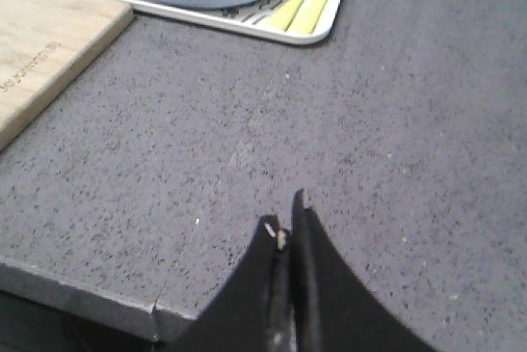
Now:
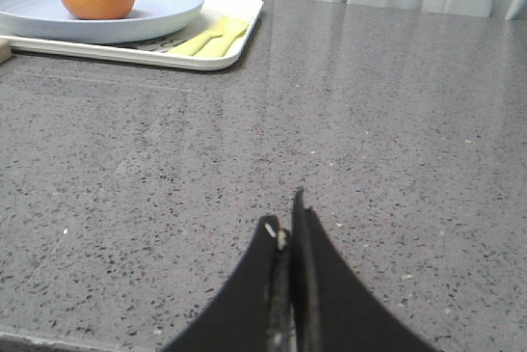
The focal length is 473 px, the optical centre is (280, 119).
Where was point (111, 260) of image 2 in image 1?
[230, 253]
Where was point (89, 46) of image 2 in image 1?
[198, 15]
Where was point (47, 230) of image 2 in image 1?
[184, 219]
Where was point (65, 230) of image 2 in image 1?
[196, 221]
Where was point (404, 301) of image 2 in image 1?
[447, 319]
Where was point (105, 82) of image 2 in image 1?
[213, 55]
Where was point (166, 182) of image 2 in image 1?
[267, 179]
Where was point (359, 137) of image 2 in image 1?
[434, 139]
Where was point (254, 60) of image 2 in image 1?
[344, 29]
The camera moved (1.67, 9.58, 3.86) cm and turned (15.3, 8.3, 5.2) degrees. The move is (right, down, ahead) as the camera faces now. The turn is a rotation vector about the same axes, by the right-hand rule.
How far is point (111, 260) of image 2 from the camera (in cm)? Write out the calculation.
Same point in image 1: (230, 253)
Lens distortion: small
Without the rotation = (230, 253) rotated by (-15.3, -8.3, -5.2) degrees = (169, 419)
Shift in y = 419 - 260 = 159 px
Pixels from centre = 419 - 119 = 300 px
Depth = (focal length * move down - pixels from centre * move ahead) / shift = (473 * 9.58 - 300 * 3.86) / 159 = (4531.34 - 1158) / 159 = 3373.34 / 159 = 21.2 cm
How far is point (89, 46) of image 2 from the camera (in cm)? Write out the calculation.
Same point in image 1: (198, 15)
Lens distortion: small
Without the rotation = (198, 15) rotated by (-15.3, -8.3, -5.2) degrees = (124, 153)
Shift in y = 153 - 46 = 107 px
Pixels from centre = 153 - 119 = 34 px
Depth = (focal length * move down - pixels from centre * move ahead) / shift = (473 * 9.58 - 34 * 3.86) / 107 = (4531.34 - 131.24) / 107 = 4400.1 / 107 = 41.1 cm
